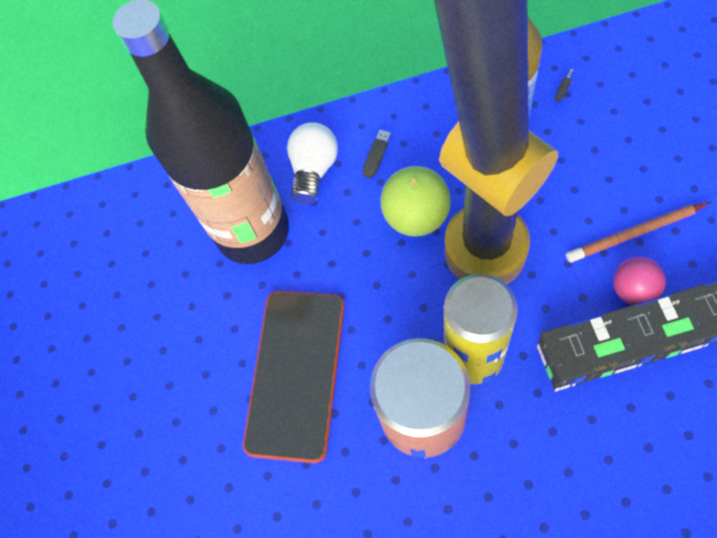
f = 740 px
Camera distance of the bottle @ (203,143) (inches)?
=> About 21.1 inches
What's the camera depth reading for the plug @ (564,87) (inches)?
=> About 29.4 inches
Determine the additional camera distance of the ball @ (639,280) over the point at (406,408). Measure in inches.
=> About 3.6 inches
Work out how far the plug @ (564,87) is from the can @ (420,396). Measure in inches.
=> About 15.0 inches
